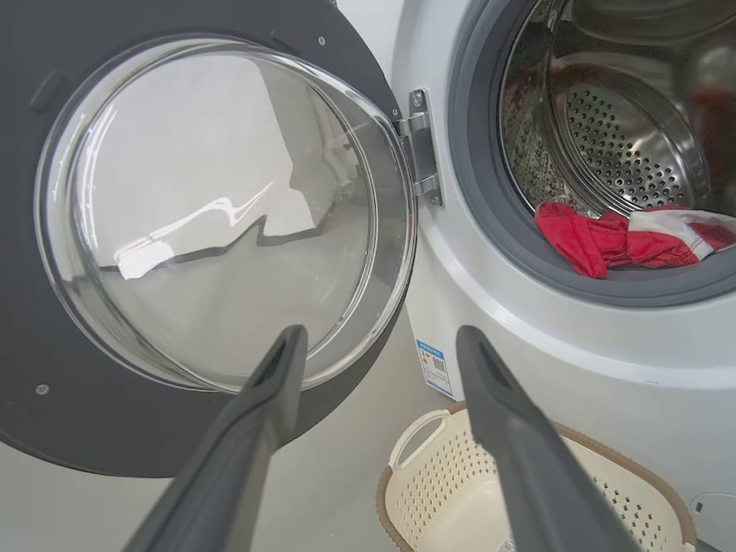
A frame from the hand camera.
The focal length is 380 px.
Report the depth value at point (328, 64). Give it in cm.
37.1 cm
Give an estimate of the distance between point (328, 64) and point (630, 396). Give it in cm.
46.2 cm
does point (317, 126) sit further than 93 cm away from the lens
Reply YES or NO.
NO
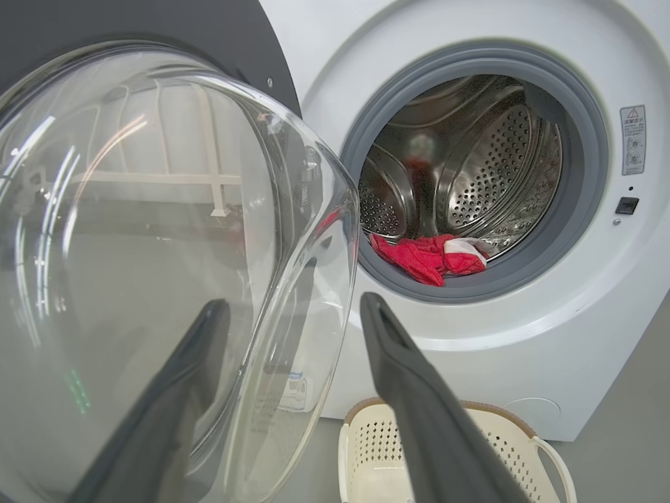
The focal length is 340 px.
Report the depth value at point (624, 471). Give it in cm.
60.8 cm
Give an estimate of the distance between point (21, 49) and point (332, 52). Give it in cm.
31.6 cm
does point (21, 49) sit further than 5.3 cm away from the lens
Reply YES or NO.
YES
